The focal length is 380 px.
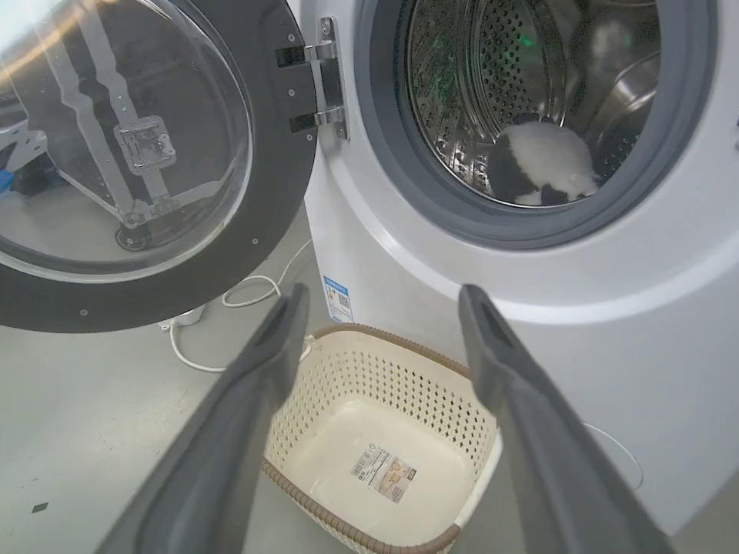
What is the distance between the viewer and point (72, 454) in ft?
2.048

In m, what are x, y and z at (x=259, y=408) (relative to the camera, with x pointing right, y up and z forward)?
(-0.022, -0.027, 0.076)

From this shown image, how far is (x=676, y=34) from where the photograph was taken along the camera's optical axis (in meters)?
0.230

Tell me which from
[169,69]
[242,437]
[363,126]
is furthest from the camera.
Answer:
[363,126]

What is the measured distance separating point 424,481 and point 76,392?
699mm

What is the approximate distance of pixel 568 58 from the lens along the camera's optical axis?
0.603 m

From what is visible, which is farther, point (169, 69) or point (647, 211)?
point (169, 69)

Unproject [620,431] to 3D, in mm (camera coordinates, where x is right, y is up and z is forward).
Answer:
(270, -166, 394)

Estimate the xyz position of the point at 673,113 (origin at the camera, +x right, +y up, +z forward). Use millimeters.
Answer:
(214, 115, 253)

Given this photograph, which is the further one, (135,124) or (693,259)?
(135,124)

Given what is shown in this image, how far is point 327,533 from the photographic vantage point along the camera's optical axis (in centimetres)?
49.0

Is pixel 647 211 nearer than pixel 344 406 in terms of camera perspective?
Yes

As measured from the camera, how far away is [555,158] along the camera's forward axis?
54.0 centimetres

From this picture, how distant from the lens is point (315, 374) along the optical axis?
1.943 ft

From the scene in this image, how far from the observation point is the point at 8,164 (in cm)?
32.4

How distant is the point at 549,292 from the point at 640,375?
4.44 inches

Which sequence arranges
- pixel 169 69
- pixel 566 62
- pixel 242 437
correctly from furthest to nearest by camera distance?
pixel 566 62 → pixel 169 69 → pixel 242 437

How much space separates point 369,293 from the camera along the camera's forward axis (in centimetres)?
62.6

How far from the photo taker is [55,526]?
0.526 meters

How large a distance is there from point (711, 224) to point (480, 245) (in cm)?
21.2

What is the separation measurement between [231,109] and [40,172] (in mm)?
192

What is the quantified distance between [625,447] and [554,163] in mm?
379

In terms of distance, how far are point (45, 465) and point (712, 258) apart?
93.7 centimetres
